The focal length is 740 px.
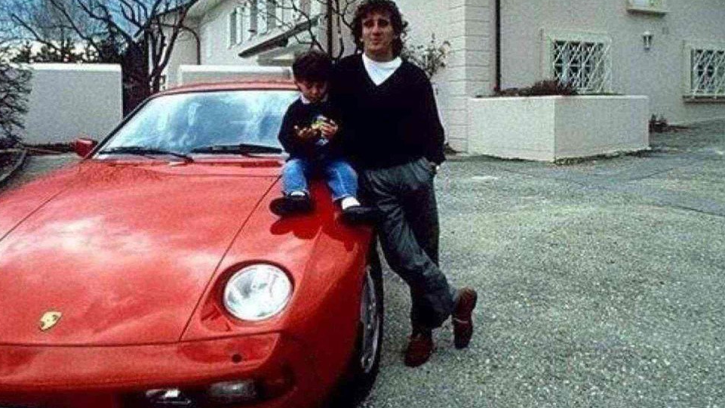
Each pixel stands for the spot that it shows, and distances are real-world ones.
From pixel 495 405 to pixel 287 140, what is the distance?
4.55ft

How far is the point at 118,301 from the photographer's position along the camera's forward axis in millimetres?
2271

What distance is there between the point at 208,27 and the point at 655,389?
30119mm

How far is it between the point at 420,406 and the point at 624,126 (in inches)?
387

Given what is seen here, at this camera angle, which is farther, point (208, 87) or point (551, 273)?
point (551, 273)

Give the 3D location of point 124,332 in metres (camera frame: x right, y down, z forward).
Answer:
(-0.70, 0.38, 2.15)

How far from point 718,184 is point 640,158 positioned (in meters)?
2.65

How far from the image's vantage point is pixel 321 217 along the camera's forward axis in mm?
2816

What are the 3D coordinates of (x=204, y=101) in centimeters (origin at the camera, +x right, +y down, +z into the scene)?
(-84, -55, 391)

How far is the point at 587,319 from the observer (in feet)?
13.0

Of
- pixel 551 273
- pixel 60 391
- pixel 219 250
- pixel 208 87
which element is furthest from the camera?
pixel 551 273

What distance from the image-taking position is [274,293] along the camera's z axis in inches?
91.2

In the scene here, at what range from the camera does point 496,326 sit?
12.6ft

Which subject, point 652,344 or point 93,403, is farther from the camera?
point 652,344

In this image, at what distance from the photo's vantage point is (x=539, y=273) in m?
4.84

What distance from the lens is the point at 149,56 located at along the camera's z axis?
3212 cm

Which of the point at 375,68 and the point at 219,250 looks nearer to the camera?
the point at 219,250

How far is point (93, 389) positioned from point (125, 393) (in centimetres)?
9

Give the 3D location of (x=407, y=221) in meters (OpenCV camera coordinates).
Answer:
(0.20, 0.08, 3.33)

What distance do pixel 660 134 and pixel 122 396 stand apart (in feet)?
46.7

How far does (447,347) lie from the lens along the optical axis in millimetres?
3585

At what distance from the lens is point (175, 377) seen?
2040mm

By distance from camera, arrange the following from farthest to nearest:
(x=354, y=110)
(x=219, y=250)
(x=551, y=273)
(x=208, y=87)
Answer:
(x=551, y=273), (x=208, y=87), (x=354, y=110), (x=219, y=250)
